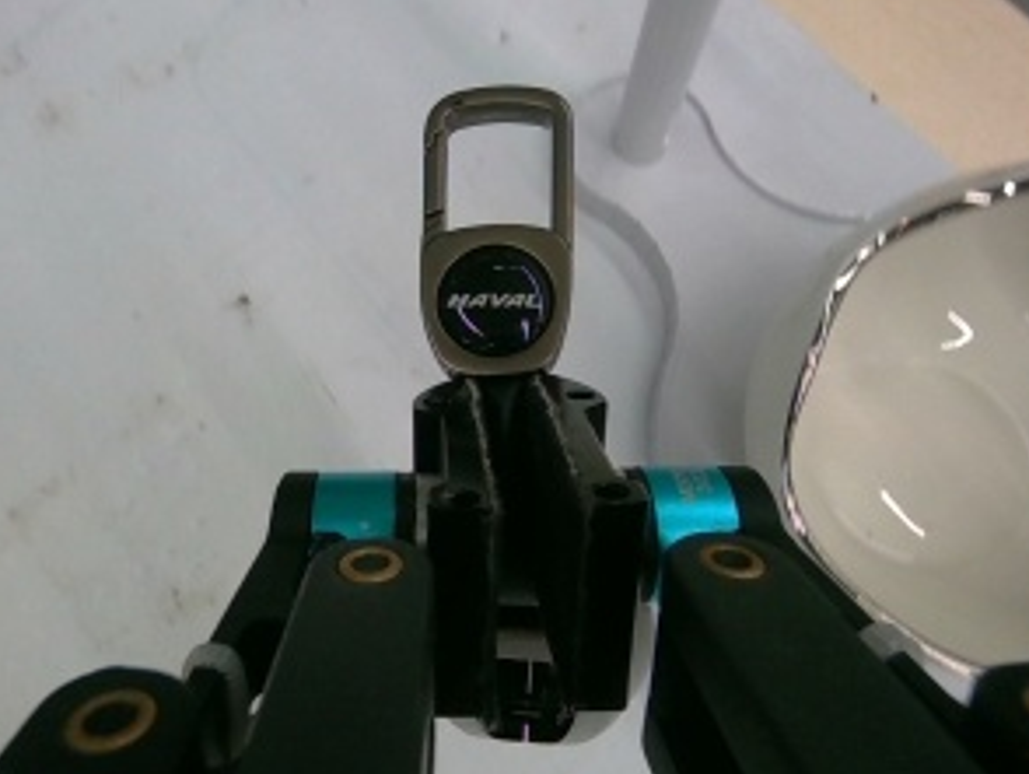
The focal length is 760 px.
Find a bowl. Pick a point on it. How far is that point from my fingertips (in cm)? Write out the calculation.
Where the fingertips would meet: at (482, 456), depth ~ 11.2 cm
Bowl: at (988, 415), depth ~ 24.3 cm
Forward = object depth - fingertip depth = 24.3 - 11.2 = 13.1 cm
Right of the fingertips ~ 17.3 cm
Down from the fingertips ~ -0.6 cm
Total distance = sqrt(forward**2 + right**2 + down**2) = sqrt(13.1**2 + 17.3**2 + (-0.6)**2) = 21.7 cm
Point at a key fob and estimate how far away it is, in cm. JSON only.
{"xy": [495, 257], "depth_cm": 10.6}
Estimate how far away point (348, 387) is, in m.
0.288
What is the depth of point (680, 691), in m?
0.070
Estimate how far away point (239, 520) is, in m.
0.280
